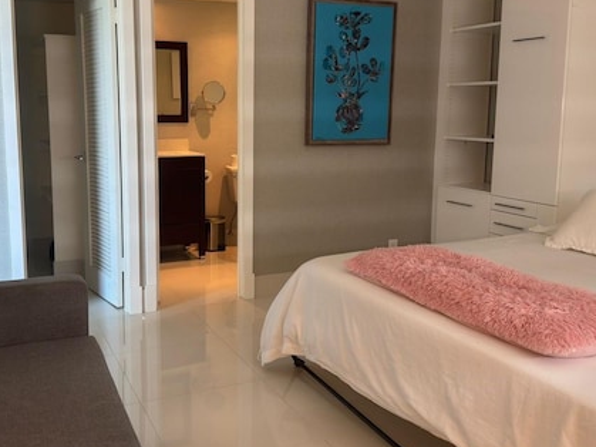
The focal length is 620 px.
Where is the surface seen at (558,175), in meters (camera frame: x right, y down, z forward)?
(1.56, -0.29, 3.87)

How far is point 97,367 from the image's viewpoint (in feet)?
6.88

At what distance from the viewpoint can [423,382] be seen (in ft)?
7.30

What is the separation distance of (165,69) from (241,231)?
83.6 inches

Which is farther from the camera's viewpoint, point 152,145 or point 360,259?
point 152,145

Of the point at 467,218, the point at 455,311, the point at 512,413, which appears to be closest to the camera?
the point at 512,413

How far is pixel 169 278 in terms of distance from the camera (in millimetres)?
4884

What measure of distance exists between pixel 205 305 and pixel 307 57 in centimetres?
184

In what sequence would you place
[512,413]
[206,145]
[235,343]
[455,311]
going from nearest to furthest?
[512,413], [455,311], [235,343], [206,145]

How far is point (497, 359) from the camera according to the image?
6.46 feet

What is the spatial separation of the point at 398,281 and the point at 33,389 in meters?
1.42

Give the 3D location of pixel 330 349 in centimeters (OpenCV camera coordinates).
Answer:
(14, 54, 276)

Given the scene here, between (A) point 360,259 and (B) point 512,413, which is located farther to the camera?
(A) point 360,259

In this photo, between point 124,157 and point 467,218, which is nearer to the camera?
point 124,157

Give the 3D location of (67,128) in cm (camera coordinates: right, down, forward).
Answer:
(-172, -71, 453)

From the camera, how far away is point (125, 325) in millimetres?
3825

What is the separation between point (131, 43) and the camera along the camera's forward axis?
3.68 metres

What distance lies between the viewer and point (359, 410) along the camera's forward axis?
2828 millimetres

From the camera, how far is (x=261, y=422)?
8.96ft

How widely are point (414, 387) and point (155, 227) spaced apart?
87.7 inches

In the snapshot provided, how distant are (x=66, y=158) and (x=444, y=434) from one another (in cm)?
351

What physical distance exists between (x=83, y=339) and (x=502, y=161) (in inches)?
117

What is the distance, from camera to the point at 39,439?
166cm
